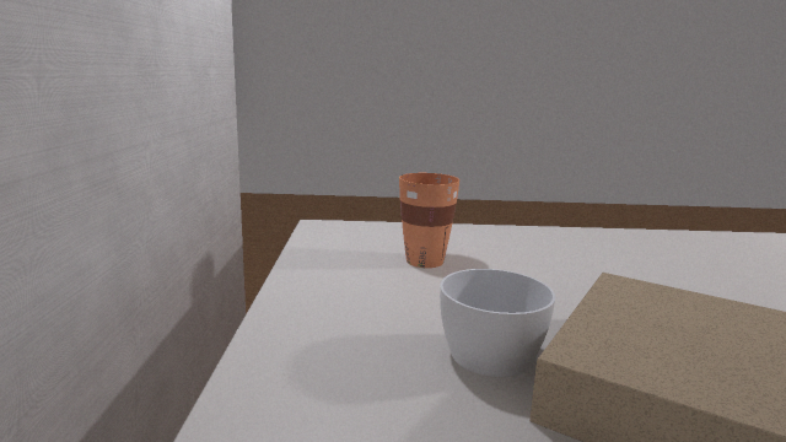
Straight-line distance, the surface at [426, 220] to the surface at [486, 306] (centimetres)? 17.9
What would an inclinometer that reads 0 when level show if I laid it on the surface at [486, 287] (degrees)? 84
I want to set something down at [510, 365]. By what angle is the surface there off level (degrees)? 70
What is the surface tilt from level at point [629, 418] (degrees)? 90
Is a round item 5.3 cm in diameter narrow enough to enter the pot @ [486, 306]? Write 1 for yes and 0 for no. 1
